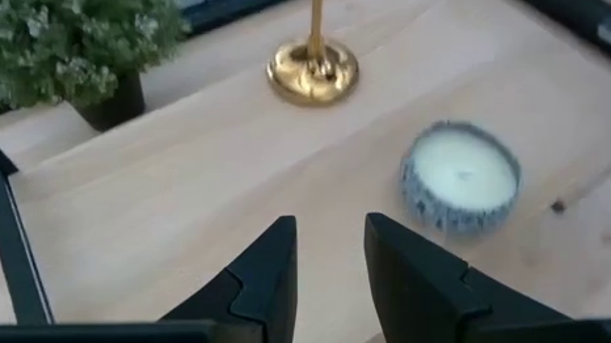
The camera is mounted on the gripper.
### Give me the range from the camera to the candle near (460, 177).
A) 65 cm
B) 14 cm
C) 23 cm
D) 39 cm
C)

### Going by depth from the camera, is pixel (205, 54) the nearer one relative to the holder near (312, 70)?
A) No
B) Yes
A)

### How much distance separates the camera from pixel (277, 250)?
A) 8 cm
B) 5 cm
A)

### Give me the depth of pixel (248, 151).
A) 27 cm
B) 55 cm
A)

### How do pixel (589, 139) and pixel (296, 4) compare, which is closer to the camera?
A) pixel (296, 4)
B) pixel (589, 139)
B)

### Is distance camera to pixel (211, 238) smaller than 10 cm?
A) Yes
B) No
B)

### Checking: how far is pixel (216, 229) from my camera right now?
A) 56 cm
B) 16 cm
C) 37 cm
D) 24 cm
D)

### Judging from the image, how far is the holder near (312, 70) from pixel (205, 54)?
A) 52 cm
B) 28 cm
B)

